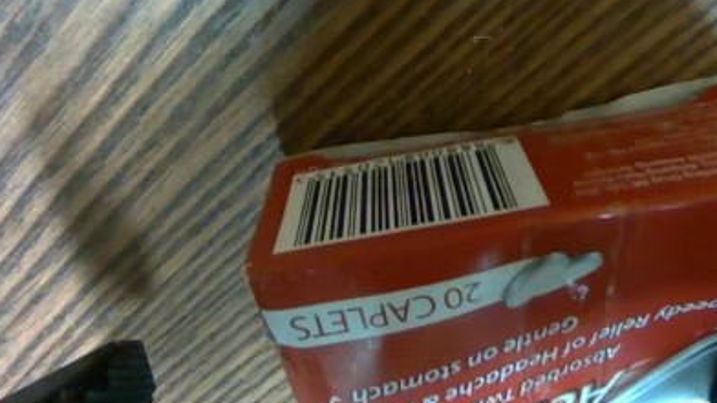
1. Which ways, and how much each, should the gripper shift so its fingertips land on the red box at (x=489, y=270) in cm?
About 0.7 cm to the right, 3.2 cm up and 1.7 cm back.
